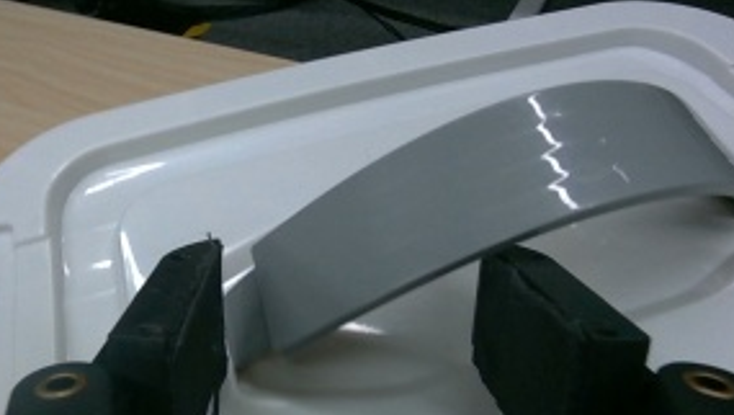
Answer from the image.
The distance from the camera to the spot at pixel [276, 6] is 67.2 inches.
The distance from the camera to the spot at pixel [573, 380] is 2.8 inches.
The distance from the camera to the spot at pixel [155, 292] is 3.2 inches.
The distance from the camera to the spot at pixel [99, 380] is 2.4 inches.
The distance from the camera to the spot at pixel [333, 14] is 67.3 inches.
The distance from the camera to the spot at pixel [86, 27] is 17.8 inches.
